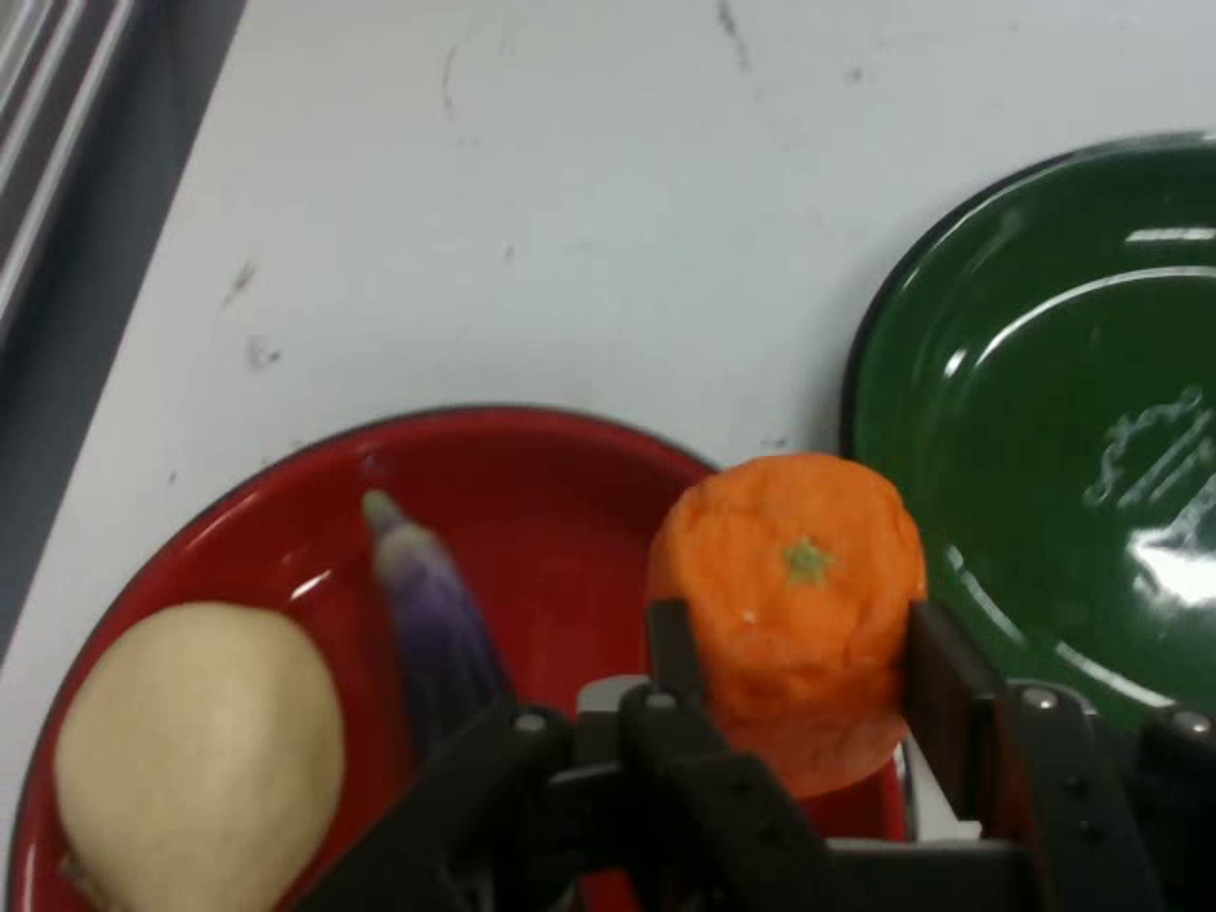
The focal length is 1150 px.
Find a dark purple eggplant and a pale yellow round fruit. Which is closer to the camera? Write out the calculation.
Dark purple eggplant: at (441, 639), depth ≈ 32.3 cm
Pale yellow round fruit: at (202, 751), depth ≈ 29.1 cm
Comparison: 29.1 < 32.3
Closer: pale yellow round fruit
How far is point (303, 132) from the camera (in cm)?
47.1
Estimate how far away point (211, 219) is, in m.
0.456
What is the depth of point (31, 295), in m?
0.461
